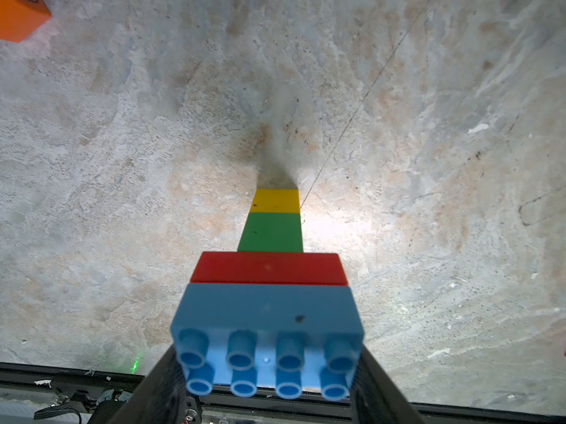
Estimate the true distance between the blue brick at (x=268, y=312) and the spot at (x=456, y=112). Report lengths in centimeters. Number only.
16.2

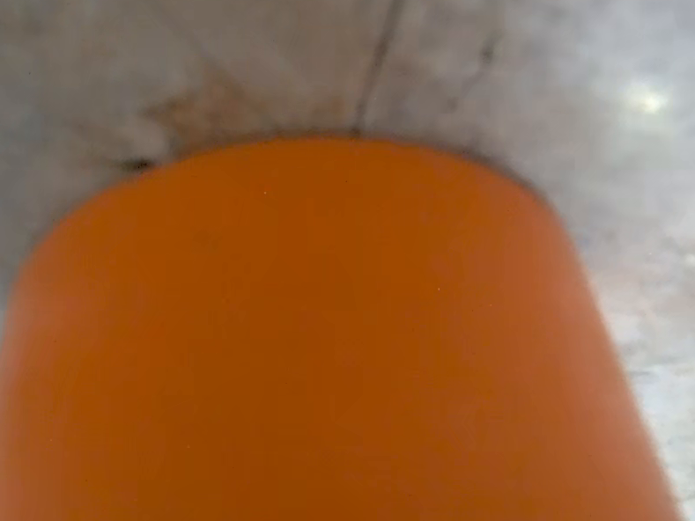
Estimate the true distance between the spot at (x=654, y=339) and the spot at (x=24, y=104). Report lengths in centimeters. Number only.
7.8

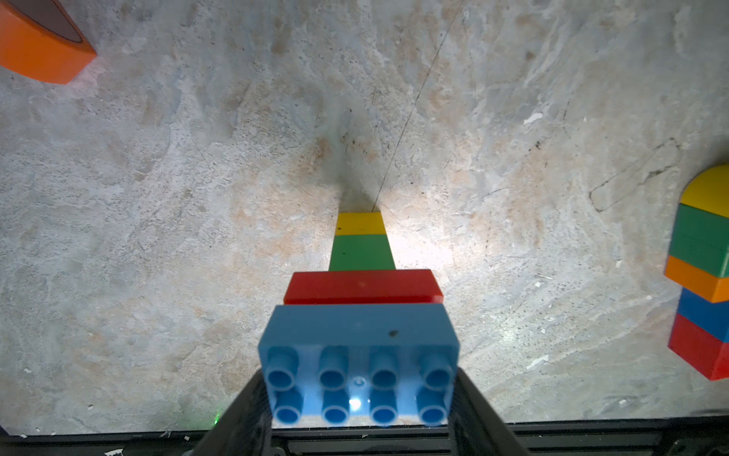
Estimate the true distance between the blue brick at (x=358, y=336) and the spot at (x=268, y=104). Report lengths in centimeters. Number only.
14.6

